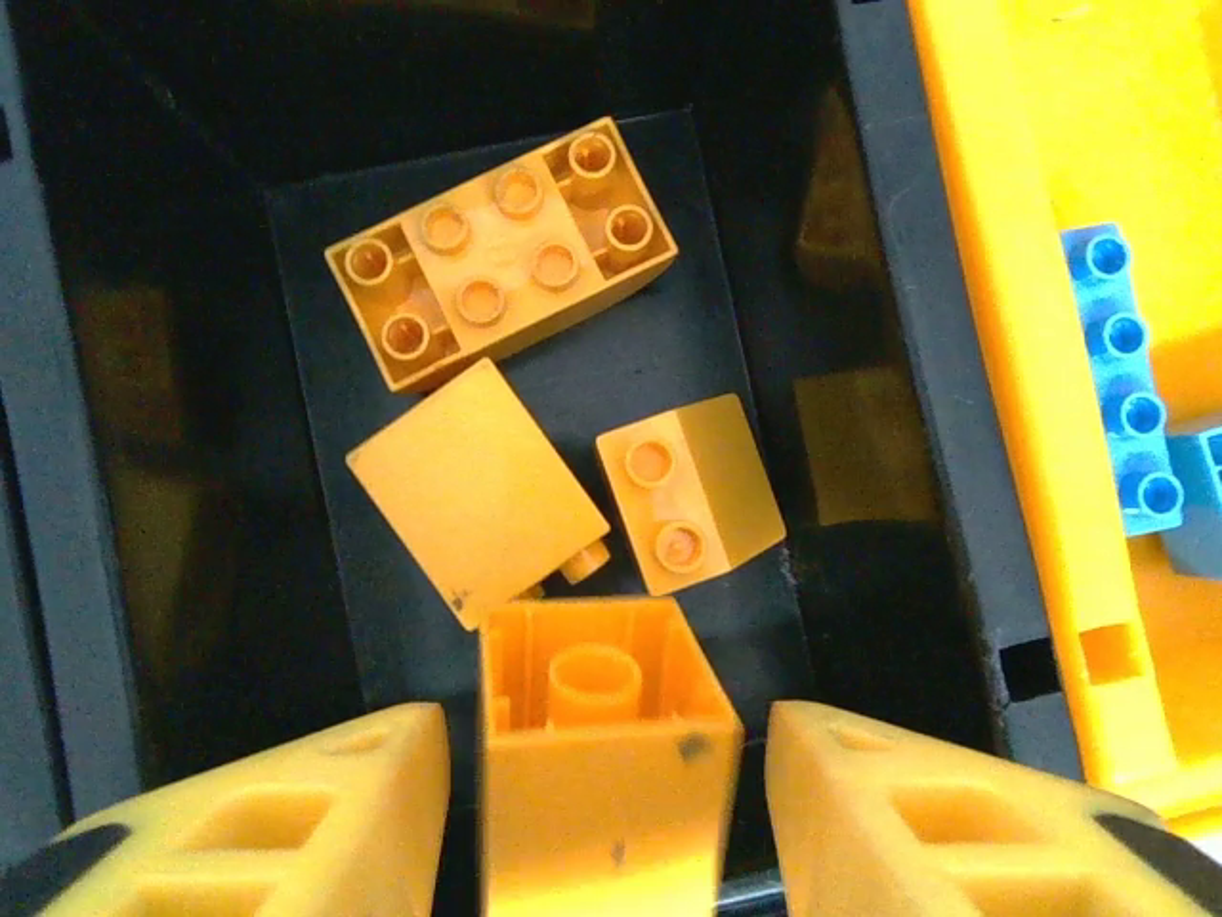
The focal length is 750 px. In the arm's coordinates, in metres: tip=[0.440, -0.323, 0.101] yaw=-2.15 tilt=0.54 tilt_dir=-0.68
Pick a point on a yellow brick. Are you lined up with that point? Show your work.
Yellow brick: at (596, 669)
Going straight down, the gripper lands at: (606, 744)
Offset right in the picture ≈ 0.000 m
Offset up in the picture ≈ 0.008 m
Picture right, in the arm's axes = (cos(yaw), sin(yaw)) = (cos(-2.15), sin(-2.15)) = (-0.547, -0.837)
Picture up, in the arm's axes = (-sin(yaw), cos(yaw)) = (0.837, -0.547)
Move = offset right × picture right + offset up × picture up = 0.000 × (-0.547, -0.837) + 0.008 × (0.837, -0.547) = (0.007, -0.004) m
New position = tip + move = (0.440, -0.323) + (0.007, -0.004) = (0.447, -0.327) m
Length of the move = √(0.007² + (-0.004)²) = 0.008 m
Lined up (within 0.02 m)? 0.008 < 0.02, so yes
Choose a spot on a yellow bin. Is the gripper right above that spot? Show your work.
Yellow bin: at (1032, 230)
Going straight down, the gripper lands at: (606, 744)
Offset right in the picture ≈ 0.053 m
Offset up in the picture ≈ 0.063 m
Picture right, in the arm's axes = (cos(yaw), sin(yaw)) = (cos(-2.15), sin(-2.15)) = (-0.547, -0.837)
Picture up, in the arm's axes = (-sin(yaw), cos(yaw)) = (0.837, -0.547)
Move = offset right × picture right + offset up × picture up = 0.053 × (-0.547, -0.837) + 0.063 × (0.837, -0.547) = (0.024, -0.079) m
New position = tip + move = (0.440, -0.323) + (0.024, -0.079) = (0.464, -0.402) m
Length of the move = √(0.024² + (-0.079)²) = 0.083 m
Lined up (within 0.02 m)? 0.083 ≥ 0.02, so no
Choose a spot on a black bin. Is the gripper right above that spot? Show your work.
Black bin: at (888, 287)
Going straight down, the gripper lands at: (606, 744)
Offset right in the picture ≈ 0.037 m
Offset up in the picture ≈ 0.057 m
Picture right, in the arm's axes = (cos(yaw), sin(yaw)) = (cos(-2.15), sin(-2.15)) = (-0.547, -0.837)
Picture up, in the arm's axes = (-sin(yaw), cos(yaw)) = (0.837, -0.547)
Move = offset right × picture right + offset up × picture up = 0.037 × (-0.547, -0.837) + 0.057 × (0.837, -0.547) = (0.027, -0.062) m
New position = tip + move = (0.440, -0.323) + (0.027, -0.062) = (0.467, -0.385) m
Length of the move = √(0.027² + (-0.062)²) = 0.068 m
Lined up (within 0.02 m)? 0.068 ≥ 0.02, so no
